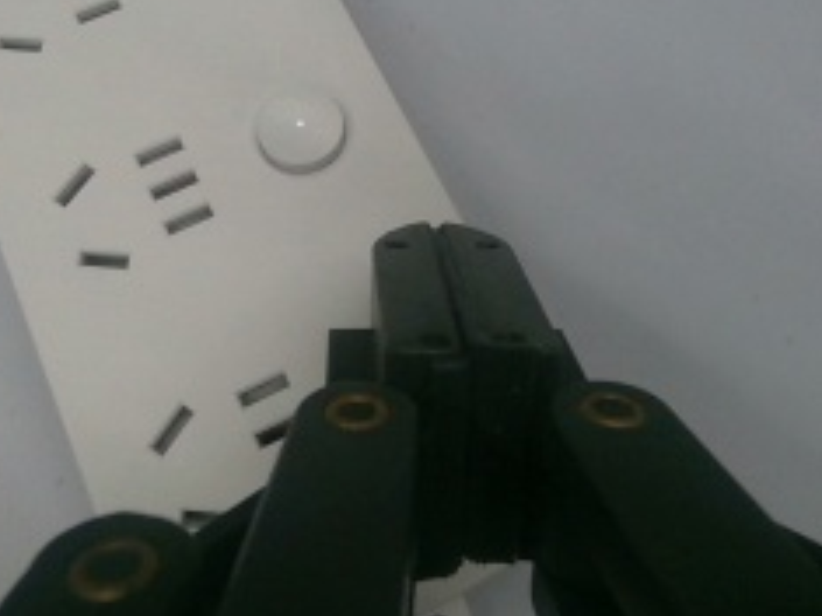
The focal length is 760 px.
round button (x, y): column 299, row 131
